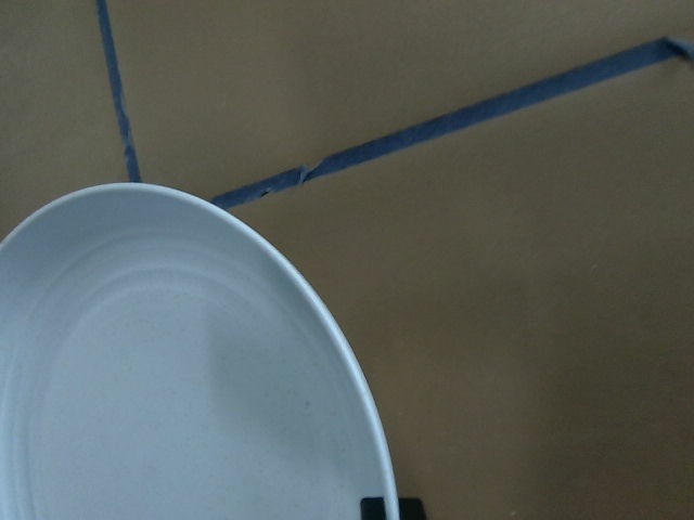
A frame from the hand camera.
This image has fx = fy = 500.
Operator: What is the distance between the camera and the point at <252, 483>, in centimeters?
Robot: around 17.8 cm
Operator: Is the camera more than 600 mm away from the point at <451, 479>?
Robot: no
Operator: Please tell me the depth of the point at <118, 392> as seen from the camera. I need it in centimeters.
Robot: around 20.5 cm
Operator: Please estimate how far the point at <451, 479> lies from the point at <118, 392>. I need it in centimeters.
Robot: around 16.0 cm
